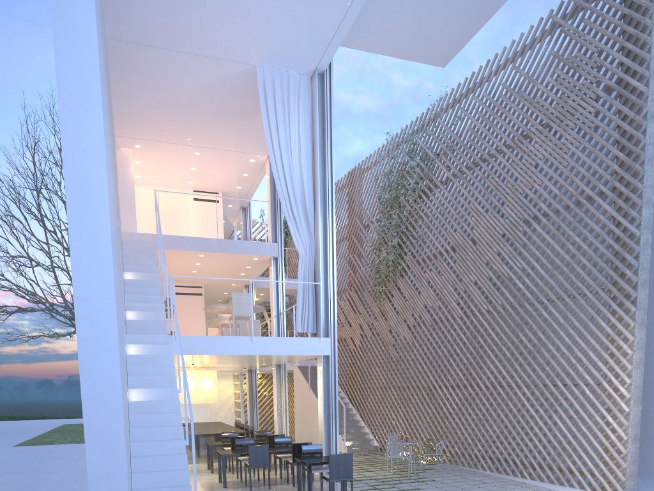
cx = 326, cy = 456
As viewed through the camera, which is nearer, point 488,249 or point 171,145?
point 488,249

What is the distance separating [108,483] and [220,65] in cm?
403

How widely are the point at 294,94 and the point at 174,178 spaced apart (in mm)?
2911

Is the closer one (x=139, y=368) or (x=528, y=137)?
(x=139, y=368)

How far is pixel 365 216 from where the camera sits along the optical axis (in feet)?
24.6

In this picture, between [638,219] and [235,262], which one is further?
[235,262]

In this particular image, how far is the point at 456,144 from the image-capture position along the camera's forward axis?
19.0ft

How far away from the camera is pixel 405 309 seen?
6782 mm

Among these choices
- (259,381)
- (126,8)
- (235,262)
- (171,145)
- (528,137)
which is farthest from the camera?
(259,381)

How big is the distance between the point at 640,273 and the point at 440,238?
8.24 ft

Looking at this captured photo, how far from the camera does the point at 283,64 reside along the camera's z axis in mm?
4609

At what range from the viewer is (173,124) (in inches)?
221

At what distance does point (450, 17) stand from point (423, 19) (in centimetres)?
22

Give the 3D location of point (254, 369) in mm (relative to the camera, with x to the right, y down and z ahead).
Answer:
(-1174, -1410, 8508)

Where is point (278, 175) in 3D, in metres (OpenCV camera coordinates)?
(-0.44, -2.56, 4.78)

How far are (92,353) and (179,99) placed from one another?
3.88 m

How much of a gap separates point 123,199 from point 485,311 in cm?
438

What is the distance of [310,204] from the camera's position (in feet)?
16.1

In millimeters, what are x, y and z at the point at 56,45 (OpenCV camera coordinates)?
(-1253, -1906, 2434)

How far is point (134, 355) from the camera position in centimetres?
424

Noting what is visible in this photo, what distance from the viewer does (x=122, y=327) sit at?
3.79 m

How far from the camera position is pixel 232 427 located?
7.69 meters

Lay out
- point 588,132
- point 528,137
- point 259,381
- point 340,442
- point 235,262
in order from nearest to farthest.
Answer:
point 588,132, point 528,137, point 235,262, point 340,442, point 259,381
